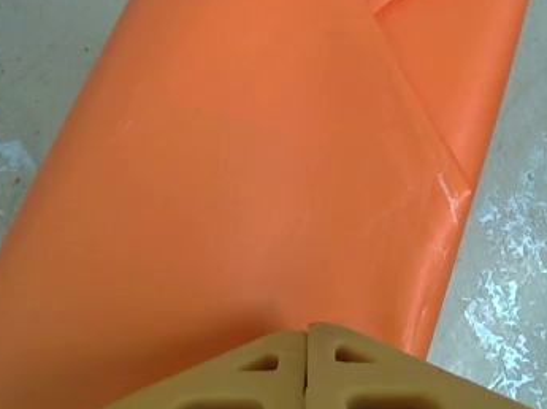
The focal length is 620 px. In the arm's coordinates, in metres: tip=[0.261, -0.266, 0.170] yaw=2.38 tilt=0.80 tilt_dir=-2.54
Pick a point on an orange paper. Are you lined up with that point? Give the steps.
Orange paper: pixel (262, 165)
Where the gripper would land if lowered straight down: (218, 341)
Offset right in the image ≈ -0.008 m (as if seen from straight overhead; perspective puts the point's pixel right of the landing spot)
Offset up in the image ≈ 0.028 m
Image right, in the arm's axes = (cos(yaw), sin(yaw)) = (cos(2.38), sin(2.38)) = (-0.724, 0.690)
Image up, in the arm's axes = (-sin(yaw), cos(yaw)) = (-0.690, -0.724)
Move = offset right · image right + offset up · image up = -0.008 · (-0.724, 0.690) + 0.028 · (-0.690, -0.724) = (-0.014, -0.026) m
New position = tip + move = (0.261, -0.266) + (-0.014, -0.026) = (0.247, -0.292) m
Length of the move = √((-0.014)² + (-0.026)²) = 0.030 m
Lined up (within 0.02 m)? 0.030 ≥ 0.02, so no
